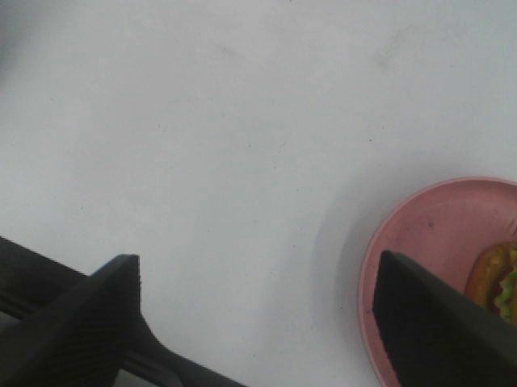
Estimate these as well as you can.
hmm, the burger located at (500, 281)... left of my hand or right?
Compared with the jaws, the burger located at (500, 281) is off to the right.
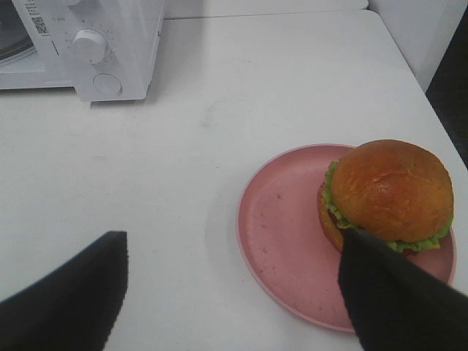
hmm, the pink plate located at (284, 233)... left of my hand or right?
Compared with the jaws, the pink plate located at (284, 233) is off to the right.
